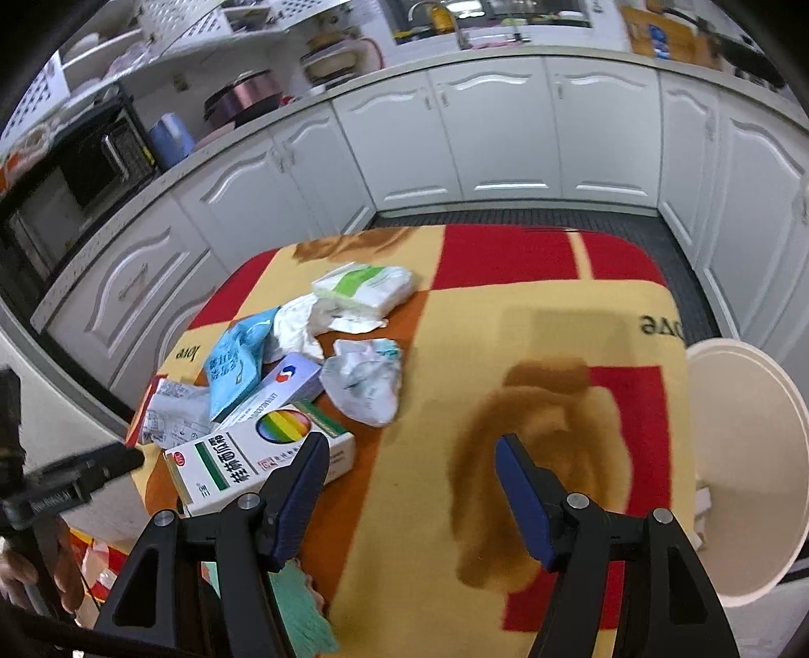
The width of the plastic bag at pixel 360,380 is 5.0 cm.
